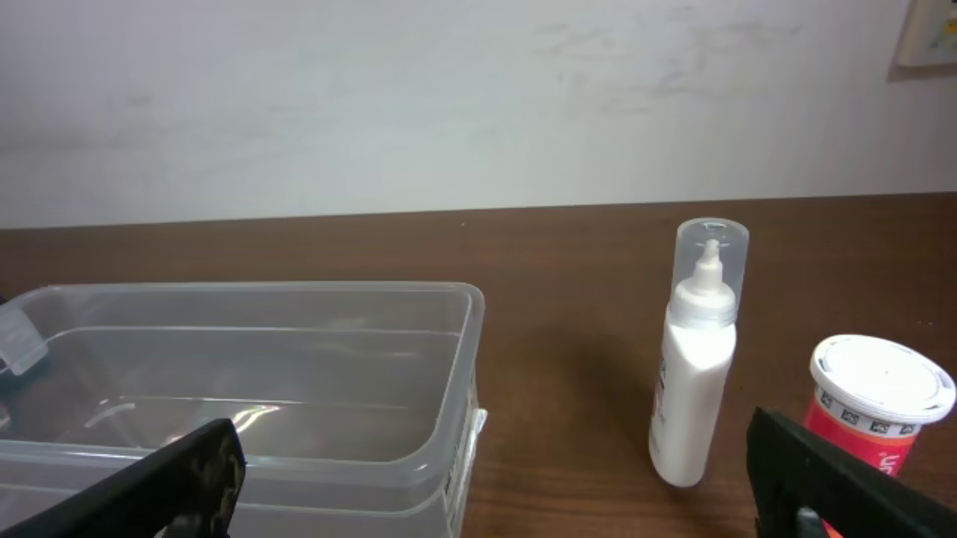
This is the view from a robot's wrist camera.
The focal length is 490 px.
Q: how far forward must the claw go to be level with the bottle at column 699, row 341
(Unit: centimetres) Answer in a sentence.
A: Along the gripper's pointing direction, the bottle at column 699, row 341 lies ahead of the fingertips by 12 centimetres.
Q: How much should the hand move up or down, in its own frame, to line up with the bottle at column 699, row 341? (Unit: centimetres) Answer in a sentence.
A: For the arm to point straight at the bottle at column 699, row 341, its up/down shift in the tool frame is 5 centimetres down.
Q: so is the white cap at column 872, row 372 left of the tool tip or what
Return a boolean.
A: false
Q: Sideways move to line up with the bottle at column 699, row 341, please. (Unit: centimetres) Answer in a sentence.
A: The side-to-side move that centers the gripper on the bottle at column 699, row 341 is 10 centimetres to the right.
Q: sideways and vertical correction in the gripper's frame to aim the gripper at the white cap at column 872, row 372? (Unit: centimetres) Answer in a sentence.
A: The sideways and vertical offset from the gripper's axis to the white cap at column 872, row 372 is 15 centimetres to the right and 4 centimetres down.
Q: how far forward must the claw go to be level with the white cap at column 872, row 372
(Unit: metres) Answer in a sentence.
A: The white cap at column 872, row 372 lies ahead of the gripper tips, along the gripper axis, by 0.08 metres.
